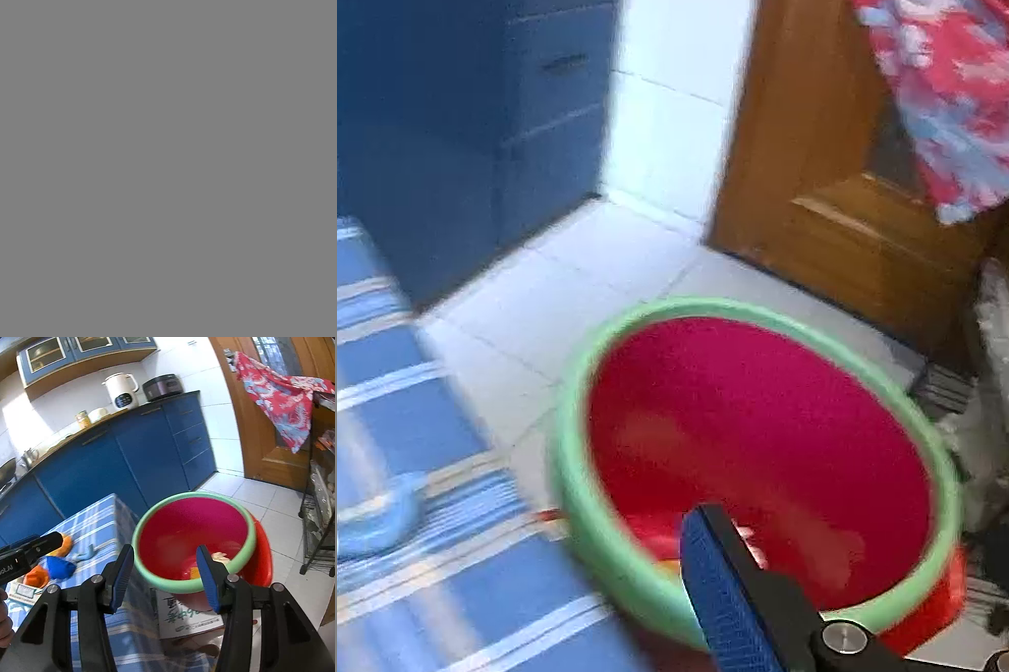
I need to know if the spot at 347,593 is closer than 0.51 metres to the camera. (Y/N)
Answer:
Y.
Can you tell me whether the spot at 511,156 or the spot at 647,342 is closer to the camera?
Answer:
spot at 647,342
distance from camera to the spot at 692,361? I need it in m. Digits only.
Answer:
0.451
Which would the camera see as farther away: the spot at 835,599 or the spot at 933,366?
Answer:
spot at 933,366
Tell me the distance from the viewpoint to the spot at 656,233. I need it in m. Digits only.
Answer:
1.485
